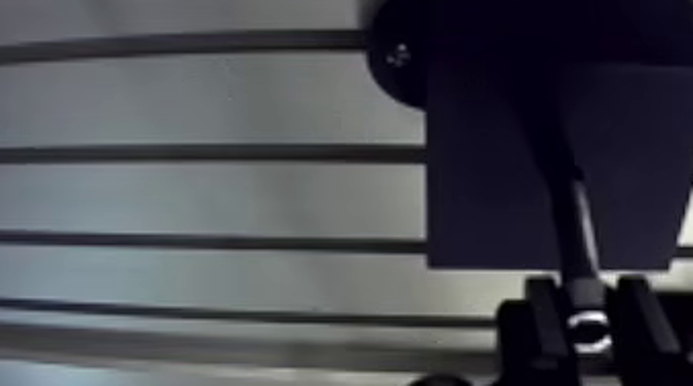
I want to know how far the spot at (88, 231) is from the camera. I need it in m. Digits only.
0.343
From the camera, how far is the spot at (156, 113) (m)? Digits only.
0.293
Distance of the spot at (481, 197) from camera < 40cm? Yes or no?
Yes
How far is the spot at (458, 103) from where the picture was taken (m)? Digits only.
0.193
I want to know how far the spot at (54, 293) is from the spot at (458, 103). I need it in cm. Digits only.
26.5
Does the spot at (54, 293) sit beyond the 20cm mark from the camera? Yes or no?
Yes
